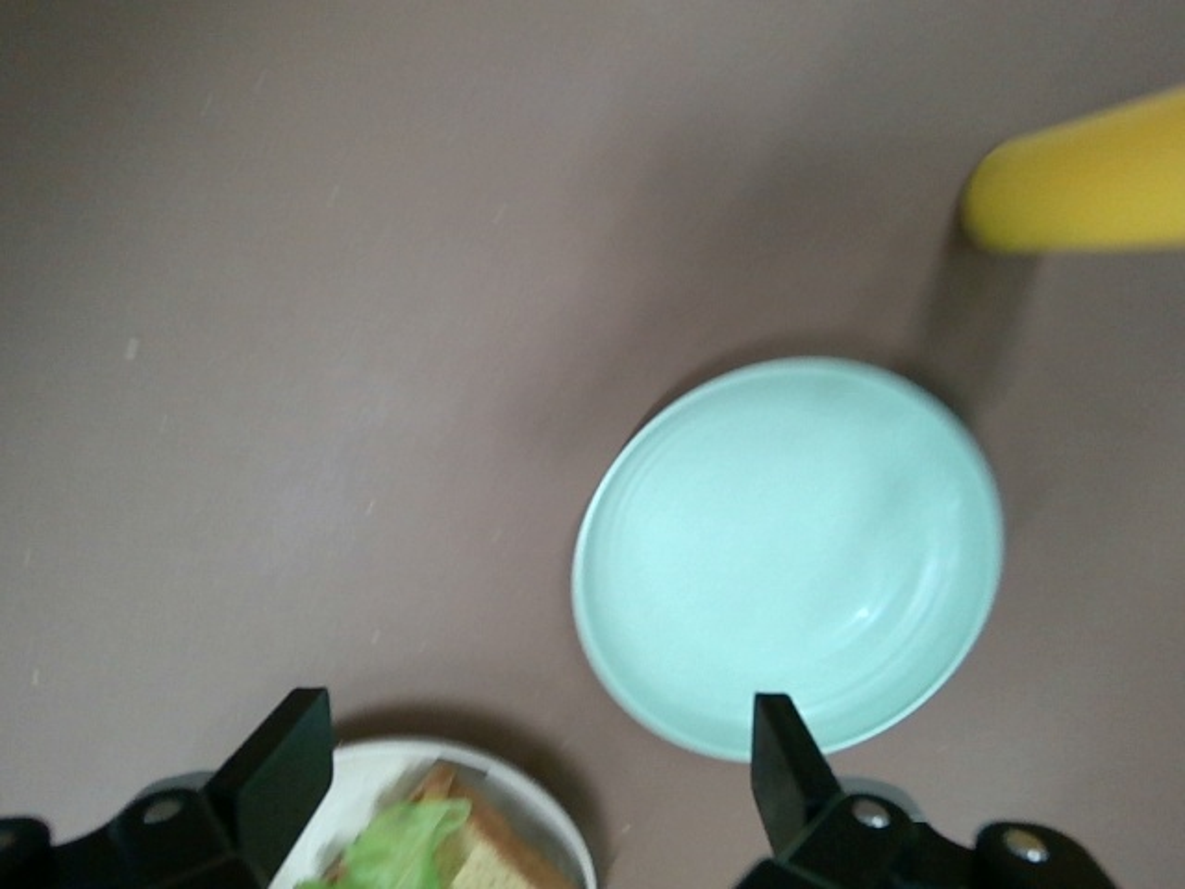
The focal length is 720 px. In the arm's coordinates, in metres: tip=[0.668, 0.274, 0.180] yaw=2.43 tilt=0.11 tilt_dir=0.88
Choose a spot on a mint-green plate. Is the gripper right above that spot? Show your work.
Mint-green plate: pixel (791, 536)
Spot straight below the gripper: (569, 485)
Offset right in the image ≈ 0.107 m
Offset up in the image ≈ -0.026 m
Image right, in the arm's axes = (cos(yaw), sin(yaw)) = (cos(2.43), sin(2.43)) = (-0.757, 0.653)
Image up, in the arm's axes = (-sin(yaw), cos(yaw)) = (-0.653, -0.757)
Move = offset right · image right + offset up · image up = 0.107 · (-0.757, 0.653) + (-0.026) · (-0.653, -0.757) = (-0.064, 0.090) m
Goal = tip + move = (0.668, 0.274) + (-0.064, 0.090) = (0.604, 0.364) m
Length of the move = √((-0.064)² + 0.090²) = 0.110 m
Lined up (within 0.02 m)? 0.110 ≥ 0.02, so no
